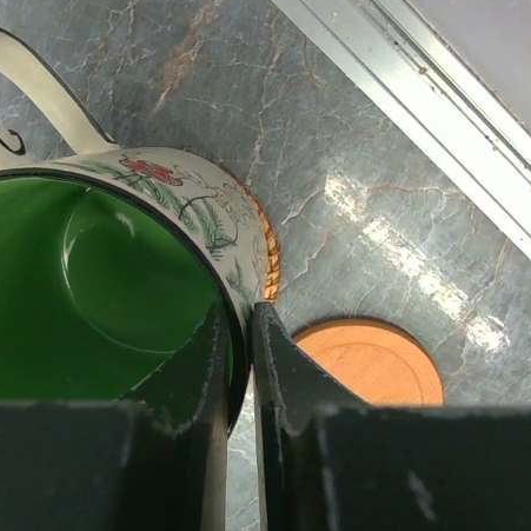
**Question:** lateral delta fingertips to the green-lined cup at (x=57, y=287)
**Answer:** 0.073 m left

